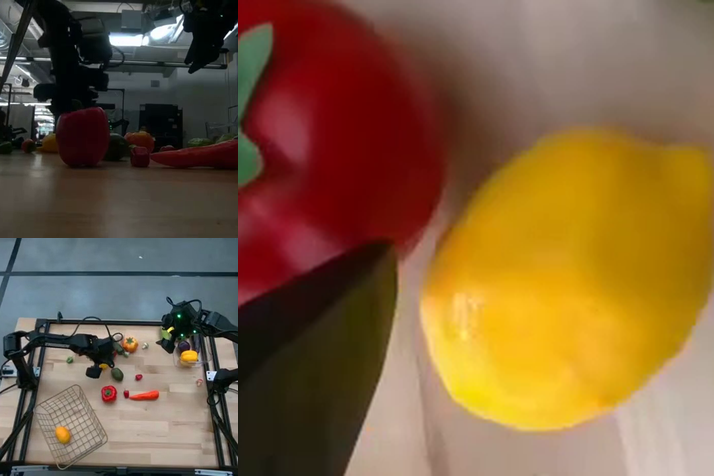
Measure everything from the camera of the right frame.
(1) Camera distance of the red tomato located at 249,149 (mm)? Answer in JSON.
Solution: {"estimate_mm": 110}
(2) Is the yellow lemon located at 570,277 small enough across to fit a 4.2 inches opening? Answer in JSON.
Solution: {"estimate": true}
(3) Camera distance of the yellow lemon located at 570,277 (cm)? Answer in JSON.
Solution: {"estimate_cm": 11.3}
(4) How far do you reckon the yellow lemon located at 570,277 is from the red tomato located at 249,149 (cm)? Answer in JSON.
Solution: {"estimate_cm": 5.8}
